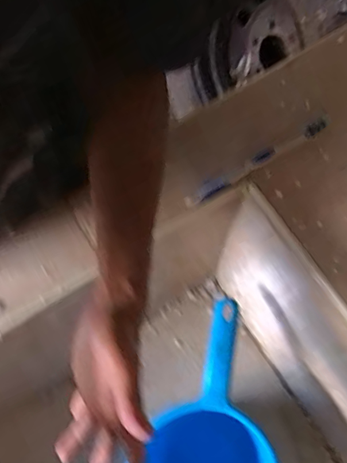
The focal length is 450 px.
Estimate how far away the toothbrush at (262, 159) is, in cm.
48.7
